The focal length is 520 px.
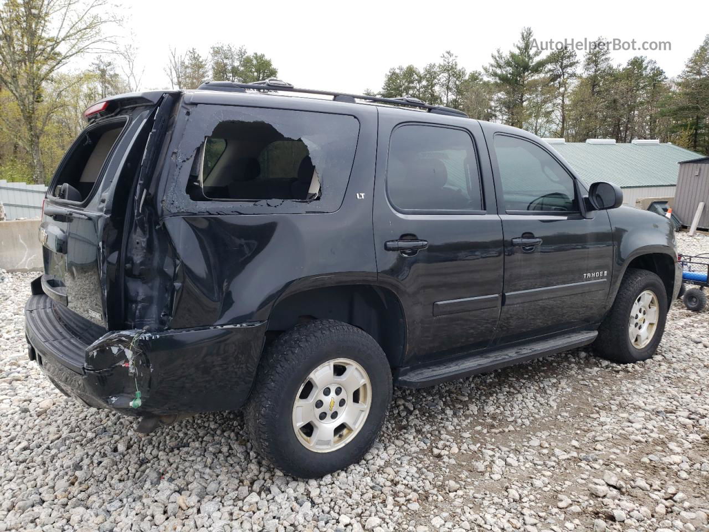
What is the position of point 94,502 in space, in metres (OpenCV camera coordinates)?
(-1.31, 1.19, 2.64)

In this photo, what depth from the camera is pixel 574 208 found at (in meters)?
3.95

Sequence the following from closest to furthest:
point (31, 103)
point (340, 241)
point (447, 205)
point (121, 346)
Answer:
point (121, 346)
point (340, 241)
point (447, 205)
point (31, 103)

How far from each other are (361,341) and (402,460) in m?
0.81

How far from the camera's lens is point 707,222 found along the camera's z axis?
18562mm

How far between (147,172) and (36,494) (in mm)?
1797

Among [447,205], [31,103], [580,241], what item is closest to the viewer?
[447,205]

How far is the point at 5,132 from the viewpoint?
1884cm

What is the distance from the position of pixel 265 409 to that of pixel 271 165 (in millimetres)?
1439

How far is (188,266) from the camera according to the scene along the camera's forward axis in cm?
229

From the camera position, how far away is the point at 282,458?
261cm

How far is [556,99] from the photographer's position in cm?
4456

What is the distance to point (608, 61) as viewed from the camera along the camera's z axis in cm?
4403

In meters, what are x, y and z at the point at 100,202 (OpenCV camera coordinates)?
(-1.17, -0.29, 2.42)

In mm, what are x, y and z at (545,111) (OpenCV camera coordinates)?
(16163, -13029, 44281)

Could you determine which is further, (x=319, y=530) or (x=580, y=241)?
(x=580, y=241)

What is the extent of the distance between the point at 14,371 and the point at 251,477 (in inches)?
110

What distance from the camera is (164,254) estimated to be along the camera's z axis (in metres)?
2.28

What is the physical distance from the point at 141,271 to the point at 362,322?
1.31m

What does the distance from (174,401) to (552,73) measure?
2003 inches

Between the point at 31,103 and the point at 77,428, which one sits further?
the point at 31,103

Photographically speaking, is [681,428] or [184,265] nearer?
[184,265]

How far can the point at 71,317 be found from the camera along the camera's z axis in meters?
2.84
